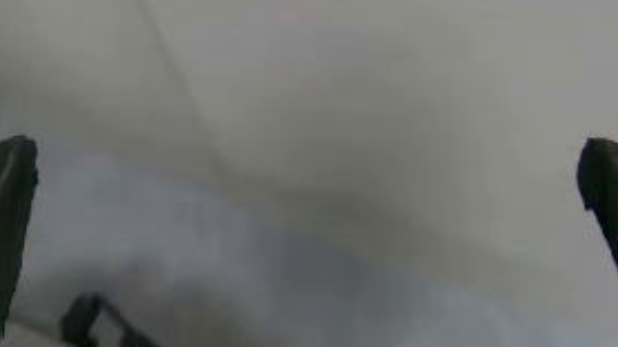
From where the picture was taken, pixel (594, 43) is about 31.5cm away.
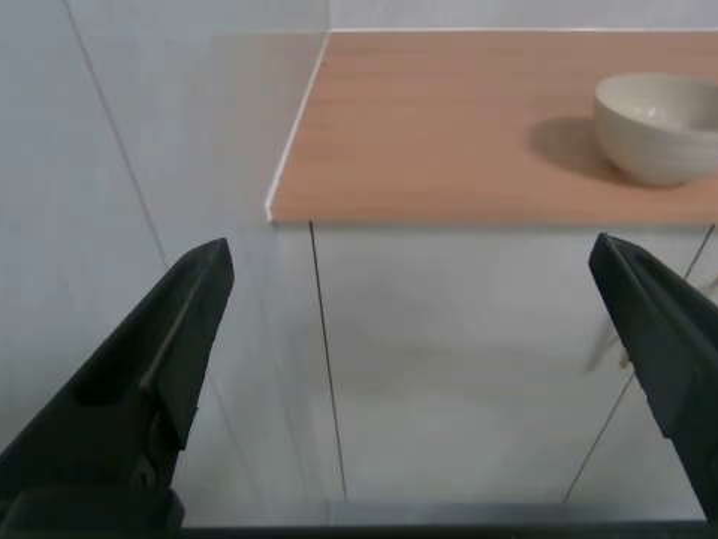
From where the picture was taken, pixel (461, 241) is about 42.8cm away.
